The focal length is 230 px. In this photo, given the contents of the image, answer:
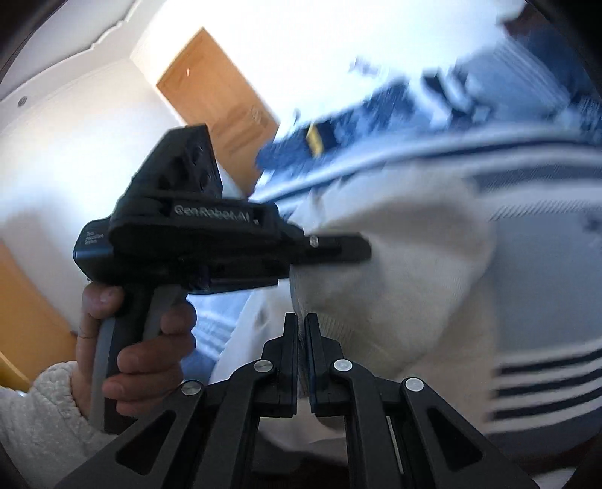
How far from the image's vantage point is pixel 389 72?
0.796 m

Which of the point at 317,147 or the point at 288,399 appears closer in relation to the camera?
the point at 288,399

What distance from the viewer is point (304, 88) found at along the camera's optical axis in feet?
4.982

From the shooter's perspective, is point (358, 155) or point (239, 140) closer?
point (358, 155)

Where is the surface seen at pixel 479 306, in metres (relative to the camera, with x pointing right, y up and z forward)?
(0.213, -0.056, 0.210)

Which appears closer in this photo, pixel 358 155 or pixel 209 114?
pixel 358 155

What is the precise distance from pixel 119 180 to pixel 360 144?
202.5cm

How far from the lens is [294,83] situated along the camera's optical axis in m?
1.503

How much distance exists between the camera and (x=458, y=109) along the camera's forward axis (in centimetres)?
54.5

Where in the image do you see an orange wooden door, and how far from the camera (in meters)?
(218, 102), 1.793 meters

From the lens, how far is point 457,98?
1.713 ft

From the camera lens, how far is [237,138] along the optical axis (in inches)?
82.37

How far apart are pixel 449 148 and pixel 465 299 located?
48.4cm

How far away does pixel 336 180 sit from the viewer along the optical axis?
721 millimetres

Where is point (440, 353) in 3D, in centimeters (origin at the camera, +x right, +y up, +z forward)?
(15.4, -10.2, 20.4)

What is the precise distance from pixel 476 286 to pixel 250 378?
282mm

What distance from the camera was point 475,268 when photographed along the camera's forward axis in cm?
23.4

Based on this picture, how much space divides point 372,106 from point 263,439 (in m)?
1.124
